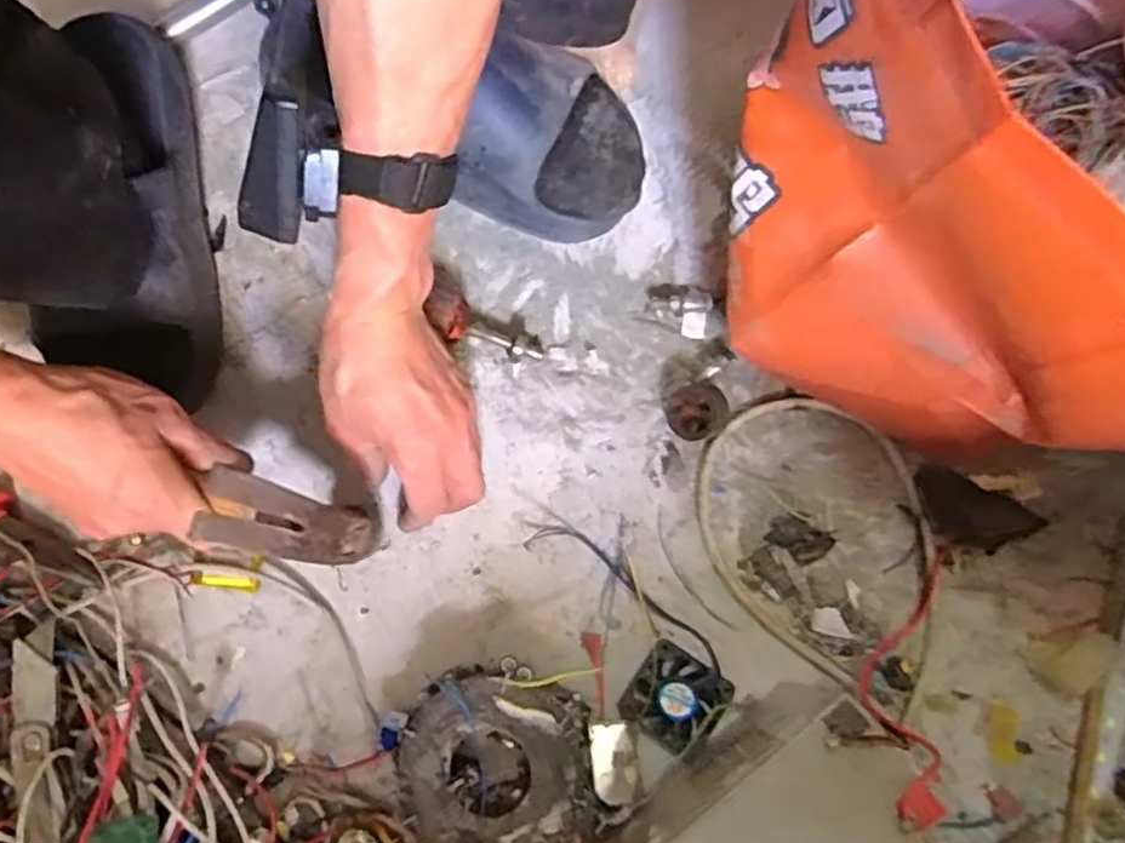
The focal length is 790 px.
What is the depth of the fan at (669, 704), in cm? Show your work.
Edge pixels: (638, 667), (716, 722)
Real size ≈ 5.4 cm
Apparent size = √((716 - 638)² + (722 - 667)²) = 95 px
Distance = focal length × real size / apparent size = 790 × 5.4 / 95 = 44.9 cm
